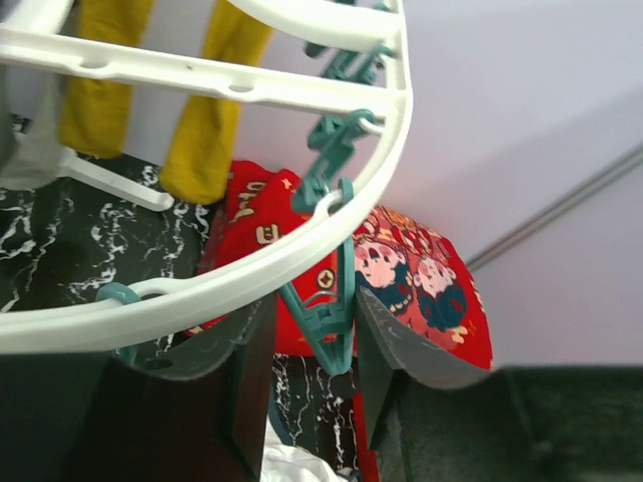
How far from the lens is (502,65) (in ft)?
2.166

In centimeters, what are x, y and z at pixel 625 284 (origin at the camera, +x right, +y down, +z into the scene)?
(63.5, 8.4, 81.3)

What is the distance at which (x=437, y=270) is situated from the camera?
789 millimetres

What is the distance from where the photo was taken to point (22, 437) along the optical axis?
3.0cm

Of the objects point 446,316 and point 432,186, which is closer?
point 446,316

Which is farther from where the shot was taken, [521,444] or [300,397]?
[300,397]

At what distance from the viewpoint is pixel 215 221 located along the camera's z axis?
2.416ft

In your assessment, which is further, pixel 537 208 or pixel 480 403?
pixel 537 208

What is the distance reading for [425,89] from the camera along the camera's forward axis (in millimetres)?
681

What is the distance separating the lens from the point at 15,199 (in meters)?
0.557

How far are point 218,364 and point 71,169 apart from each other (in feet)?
2.232

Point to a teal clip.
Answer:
(332, 321)

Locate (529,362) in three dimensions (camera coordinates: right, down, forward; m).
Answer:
(0.499, 0.283, 0.936)

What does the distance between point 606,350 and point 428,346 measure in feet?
3.078

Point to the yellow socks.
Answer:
(201, 141)

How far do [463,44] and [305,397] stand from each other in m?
0.628

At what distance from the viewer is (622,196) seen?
2.826 ft

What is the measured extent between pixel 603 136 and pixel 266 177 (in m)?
0.703

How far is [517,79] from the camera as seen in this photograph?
2.250ft
